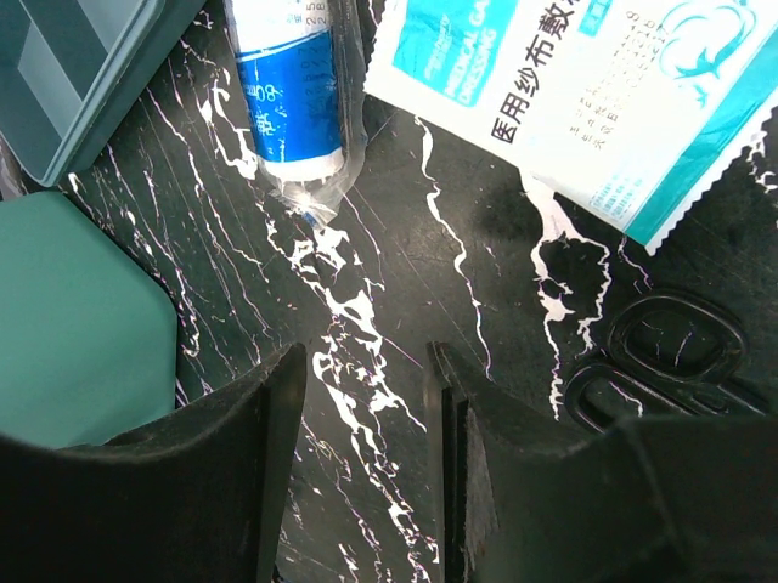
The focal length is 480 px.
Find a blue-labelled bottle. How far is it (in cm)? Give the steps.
Position in the image: (282, 39)
Opposite edges: (244, 93), (336, 83)
Size in pixels = sqrt((336 - 244)^2 + (93 - 83)^2) = 93 px
Physical size: about 2.9 cm
Distance from the camera = focal length * physical size / size in pixels = 480 * 2.9 / 93 = 15.0 cm
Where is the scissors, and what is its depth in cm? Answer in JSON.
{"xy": [706, 389], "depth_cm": 13.6}
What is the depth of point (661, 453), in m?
0.03
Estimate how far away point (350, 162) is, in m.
0.16
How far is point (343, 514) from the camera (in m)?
0.32
